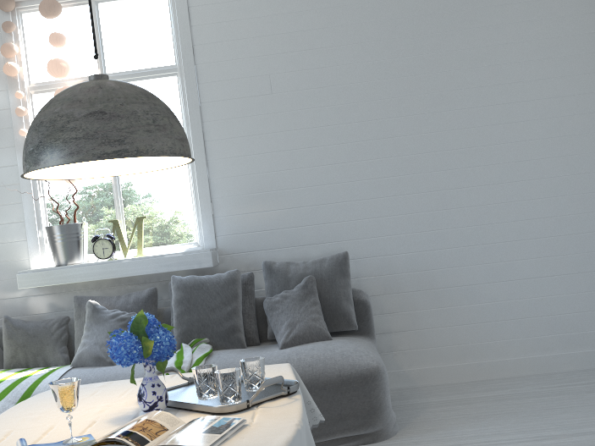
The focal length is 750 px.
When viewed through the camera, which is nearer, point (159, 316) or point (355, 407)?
point (355, 407)

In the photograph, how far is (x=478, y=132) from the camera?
18.8 feet

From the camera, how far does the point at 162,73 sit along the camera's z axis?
19.2ft

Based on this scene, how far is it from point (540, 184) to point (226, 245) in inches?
95.6

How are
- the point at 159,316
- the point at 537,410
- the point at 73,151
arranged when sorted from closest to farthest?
the point at 73,151 → the point at 537,410 → the point at 159,316

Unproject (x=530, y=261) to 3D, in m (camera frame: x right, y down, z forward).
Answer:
(1.76, 0.30, 5.72)

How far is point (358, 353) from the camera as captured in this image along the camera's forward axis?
4600mm

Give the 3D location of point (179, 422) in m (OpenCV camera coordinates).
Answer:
(-0.38, 0.64, 2.38)

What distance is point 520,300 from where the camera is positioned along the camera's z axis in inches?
225

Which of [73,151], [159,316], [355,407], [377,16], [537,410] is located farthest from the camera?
[377,16]

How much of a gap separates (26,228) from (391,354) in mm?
3007

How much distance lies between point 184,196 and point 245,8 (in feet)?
4.99

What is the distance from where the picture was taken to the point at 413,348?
18.9 feet

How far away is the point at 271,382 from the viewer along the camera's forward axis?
2.56m

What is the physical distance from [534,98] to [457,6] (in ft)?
2.97

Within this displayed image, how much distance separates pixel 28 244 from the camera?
5834 mm

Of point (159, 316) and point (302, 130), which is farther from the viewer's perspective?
point (302, 130)

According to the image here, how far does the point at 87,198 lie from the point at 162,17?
154 centimetres

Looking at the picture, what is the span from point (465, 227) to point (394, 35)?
5.10 feet

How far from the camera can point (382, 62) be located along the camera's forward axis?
227 inches

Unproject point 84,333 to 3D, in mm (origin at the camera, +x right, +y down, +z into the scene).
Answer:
(-1482, 764, 5155)

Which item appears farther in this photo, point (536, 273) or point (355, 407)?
point (536, 273)

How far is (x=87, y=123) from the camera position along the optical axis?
7.78 ft
